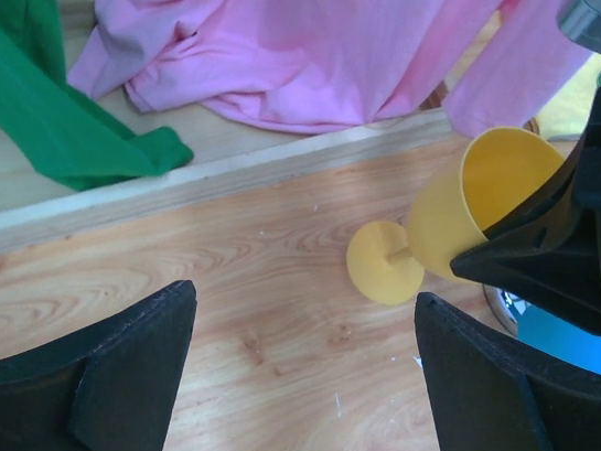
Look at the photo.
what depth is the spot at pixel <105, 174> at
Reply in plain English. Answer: Looking through the camera, the spot at pixel <105, 174> is about 0.346 m away.
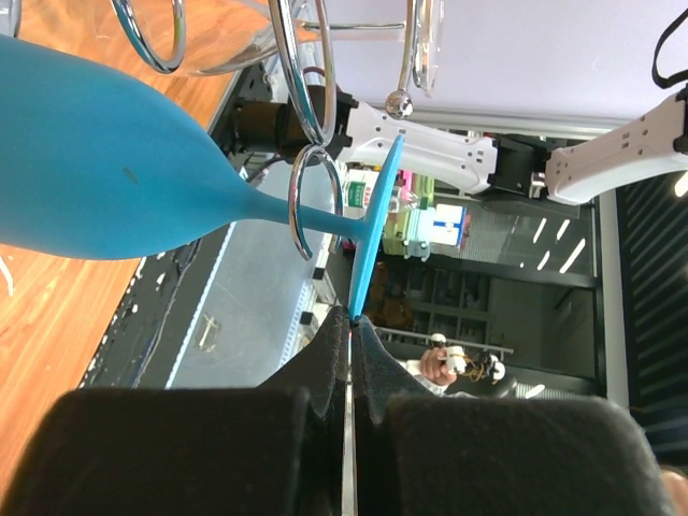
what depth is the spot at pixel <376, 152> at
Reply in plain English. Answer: Looking through the camera, the spot at pixel <376, 152> is about 0.497 m away.
